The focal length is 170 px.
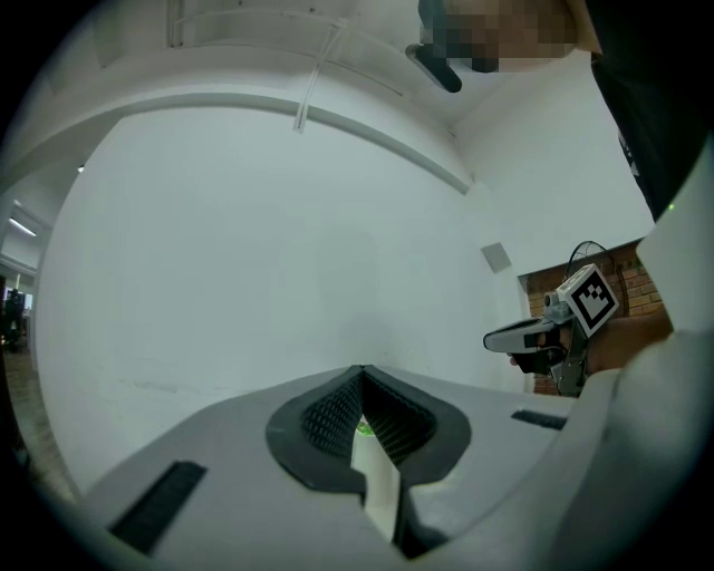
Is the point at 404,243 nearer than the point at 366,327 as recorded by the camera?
No

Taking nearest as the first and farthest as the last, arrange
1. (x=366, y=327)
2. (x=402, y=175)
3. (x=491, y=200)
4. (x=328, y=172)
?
(x=366, y=327) → (x=328, y=172) → (x=402, y=175) → (x=491, y=200)

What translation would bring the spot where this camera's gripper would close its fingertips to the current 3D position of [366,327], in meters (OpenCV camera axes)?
(0.024, 0.081, 0.407)

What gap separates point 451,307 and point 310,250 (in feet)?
2.182

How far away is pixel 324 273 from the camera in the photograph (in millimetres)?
492

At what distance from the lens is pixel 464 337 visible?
73.9 cm

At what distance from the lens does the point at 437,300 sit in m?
0.695

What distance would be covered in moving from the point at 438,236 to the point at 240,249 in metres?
0.858

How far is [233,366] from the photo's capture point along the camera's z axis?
1.098 feet

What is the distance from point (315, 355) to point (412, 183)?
3.062 feet

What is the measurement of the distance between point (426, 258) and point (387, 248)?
0.220 m

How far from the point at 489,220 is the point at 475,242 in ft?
0.892

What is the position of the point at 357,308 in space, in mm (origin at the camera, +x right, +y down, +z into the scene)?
(4, 74, 517)

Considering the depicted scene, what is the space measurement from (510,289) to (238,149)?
1.707m

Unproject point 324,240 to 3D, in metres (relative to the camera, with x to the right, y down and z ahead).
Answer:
(-0.101, -0.139, 0.513)

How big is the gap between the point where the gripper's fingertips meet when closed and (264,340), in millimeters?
373

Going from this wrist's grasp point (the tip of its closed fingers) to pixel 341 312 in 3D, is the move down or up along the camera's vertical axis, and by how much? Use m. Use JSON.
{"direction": "down", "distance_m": 0.030}

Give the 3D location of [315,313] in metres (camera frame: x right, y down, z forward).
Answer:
(-0.114, 0.082, 0.456)

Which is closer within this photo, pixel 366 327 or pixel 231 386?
pixel 231 386

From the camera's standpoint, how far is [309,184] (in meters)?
0.531

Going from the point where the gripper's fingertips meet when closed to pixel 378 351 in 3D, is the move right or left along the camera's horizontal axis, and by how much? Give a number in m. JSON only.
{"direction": "right", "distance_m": 0.064}

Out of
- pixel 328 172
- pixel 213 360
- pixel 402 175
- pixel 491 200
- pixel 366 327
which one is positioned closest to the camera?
pixel 213 360

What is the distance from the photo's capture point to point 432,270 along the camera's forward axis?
719 mm

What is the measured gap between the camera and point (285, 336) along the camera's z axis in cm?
40.8

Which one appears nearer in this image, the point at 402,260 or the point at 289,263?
the point at 289,263

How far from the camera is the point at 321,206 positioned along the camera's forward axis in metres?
0.534

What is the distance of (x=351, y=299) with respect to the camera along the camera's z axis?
0.514 metres
